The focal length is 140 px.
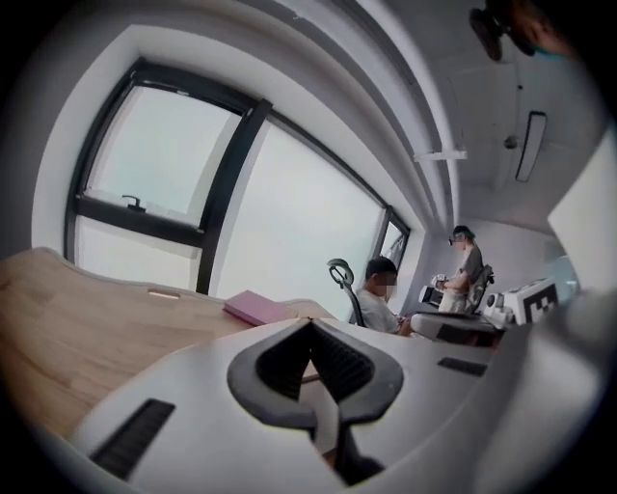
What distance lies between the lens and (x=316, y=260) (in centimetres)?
128.2

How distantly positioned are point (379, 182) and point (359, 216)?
0.40m

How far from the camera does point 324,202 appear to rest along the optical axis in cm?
119.2

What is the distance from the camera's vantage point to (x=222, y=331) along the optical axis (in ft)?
1.12

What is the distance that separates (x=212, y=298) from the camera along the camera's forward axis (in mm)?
477

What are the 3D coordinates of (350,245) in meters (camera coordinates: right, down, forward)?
(0.452, -0.015, 1.501)

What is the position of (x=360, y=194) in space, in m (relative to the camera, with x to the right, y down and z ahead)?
(0.550, -0.553, 1.429)

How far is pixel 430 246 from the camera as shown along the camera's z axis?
7.886 feet

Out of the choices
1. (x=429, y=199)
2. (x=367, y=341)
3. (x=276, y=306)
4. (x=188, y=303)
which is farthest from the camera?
(x=429, y=199)

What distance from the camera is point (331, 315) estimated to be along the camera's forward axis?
26.09 inches

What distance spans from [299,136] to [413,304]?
3149 mm

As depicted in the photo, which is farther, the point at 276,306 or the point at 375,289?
the point at 375,289

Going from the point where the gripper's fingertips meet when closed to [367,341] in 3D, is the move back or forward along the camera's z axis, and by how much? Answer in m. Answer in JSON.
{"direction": "back", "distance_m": 0.046}

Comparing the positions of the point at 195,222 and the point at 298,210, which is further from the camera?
the point at 298,210

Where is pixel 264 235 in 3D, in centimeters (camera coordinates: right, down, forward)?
(-29.5, -7.6, 97.3)

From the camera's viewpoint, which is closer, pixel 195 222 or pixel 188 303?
pixel 188 303

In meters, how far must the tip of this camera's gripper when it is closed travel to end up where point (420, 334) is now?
0.15

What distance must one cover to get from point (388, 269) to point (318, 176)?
89.9 centimetres

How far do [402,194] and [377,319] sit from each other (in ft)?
4.01

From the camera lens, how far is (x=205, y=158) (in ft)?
2.13

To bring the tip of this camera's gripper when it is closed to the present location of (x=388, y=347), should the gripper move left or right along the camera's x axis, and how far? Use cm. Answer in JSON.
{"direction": "right", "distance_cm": 3.1}

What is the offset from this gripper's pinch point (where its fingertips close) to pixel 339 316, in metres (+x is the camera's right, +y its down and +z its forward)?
(0.395, 0.822, 1.584)

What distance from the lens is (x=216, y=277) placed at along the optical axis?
83.8 cm

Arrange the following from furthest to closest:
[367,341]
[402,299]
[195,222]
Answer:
[402,299] > [195,222] > [367,341]

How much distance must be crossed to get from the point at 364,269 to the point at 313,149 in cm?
146.6

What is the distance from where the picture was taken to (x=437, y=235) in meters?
2.34

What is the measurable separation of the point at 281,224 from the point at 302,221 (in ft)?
0.56
